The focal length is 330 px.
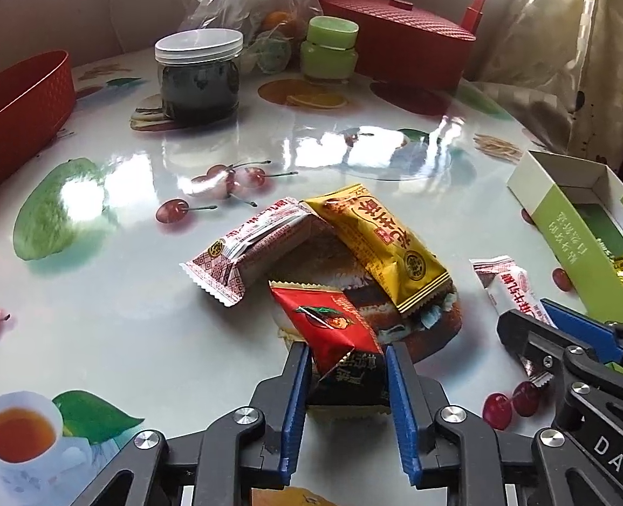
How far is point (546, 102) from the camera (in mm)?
468

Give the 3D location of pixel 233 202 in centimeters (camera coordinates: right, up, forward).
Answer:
(-4.4, 2.8, 18.1)

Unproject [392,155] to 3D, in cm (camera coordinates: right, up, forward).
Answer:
(5.8, 7.2, 23.0)

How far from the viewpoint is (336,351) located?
11.0 centimetres

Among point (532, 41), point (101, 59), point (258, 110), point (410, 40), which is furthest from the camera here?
point (532, 41)

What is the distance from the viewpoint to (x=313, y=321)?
116 millimetres

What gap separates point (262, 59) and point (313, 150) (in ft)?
0.488

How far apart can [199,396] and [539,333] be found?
14.5cm

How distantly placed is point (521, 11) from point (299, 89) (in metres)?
0.591

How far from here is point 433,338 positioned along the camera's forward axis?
14.2 cm

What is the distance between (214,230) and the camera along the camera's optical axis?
16.7 centimetres

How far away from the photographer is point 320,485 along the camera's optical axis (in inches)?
3.90

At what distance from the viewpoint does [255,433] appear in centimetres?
7.3

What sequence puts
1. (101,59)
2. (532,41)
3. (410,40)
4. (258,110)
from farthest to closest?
(532,41), (101,59), (410,40), (258,110)

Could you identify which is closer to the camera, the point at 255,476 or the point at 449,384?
the point at 255,476

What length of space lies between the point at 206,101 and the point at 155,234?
0.413 feet

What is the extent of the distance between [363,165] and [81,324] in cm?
19.2

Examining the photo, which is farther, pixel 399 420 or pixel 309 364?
pixel 309 364

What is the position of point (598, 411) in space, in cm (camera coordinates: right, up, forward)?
(8.0, -4.4, 5.8)

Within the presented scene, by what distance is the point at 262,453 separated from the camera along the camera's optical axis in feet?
0.224

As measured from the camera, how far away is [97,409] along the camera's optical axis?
0.341ft

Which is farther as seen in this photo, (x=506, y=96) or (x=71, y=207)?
(x=506, y=96)

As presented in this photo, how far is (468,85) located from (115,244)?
1.497 feet
